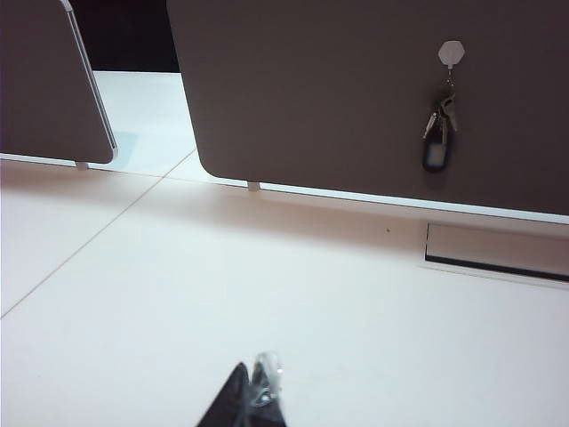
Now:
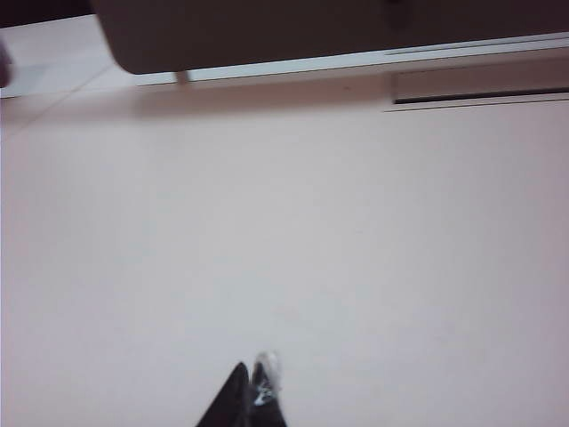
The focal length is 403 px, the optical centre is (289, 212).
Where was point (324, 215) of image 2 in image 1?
[359, 371]
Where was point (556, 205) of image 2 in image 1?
[533, 402]
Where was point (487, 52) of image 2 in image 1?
[510, 218]
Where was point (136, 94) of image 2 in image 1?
[214, 195]
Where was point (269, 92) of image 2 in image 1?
[323, 220]
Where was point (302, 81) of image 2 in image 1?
[352, 212]
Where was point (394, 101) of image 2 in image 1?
[424, 257]
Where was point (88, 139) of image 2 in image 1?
[176, 240]
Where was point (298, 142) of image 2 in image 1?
[343, 285]
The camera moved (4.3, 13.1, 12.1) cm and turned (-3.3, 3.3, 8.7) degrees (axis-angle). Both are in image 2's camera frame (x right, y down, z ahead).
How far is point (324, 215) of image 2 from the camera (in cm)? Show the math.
Match in image 1: (359, 371)
Lens distortion: small
Without the rotation = (359, 371) rotated by (3.3, -3.3, -8.7) degrees = (355, 333)
Disparity in y = 333 - 215 = 118 px
Pixels from centre = 333 - 212 = 121 px
Depth = (focal length * move down - pixels from centre * move ahead) / disparity = (403 * 13.1 - 121 * 12.1) / 118 = (5279.3 - 1464.1) / 118 = 3815.2 / 118 = 32.3 cm
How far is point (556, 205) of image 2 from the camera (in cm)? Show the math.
Match in image 1: (533, 402)
Lens distortion: small
Without the rotation = (533, 402) rotated by (3.3, -3.3, -8.7) degrees = (520, 334)
Disparity in y = 334 - 205 = 129 px
Pixels from centre = 334 - 212 = 122 px
Depth = (focal length * move down - pixels from centre * move ahead) / disparity = (403 * 13.1 - 122 * 12.1) / 129 = (5279.3 - 1476.2) / 129 = 3803.1 / 129 = 29.5 cm
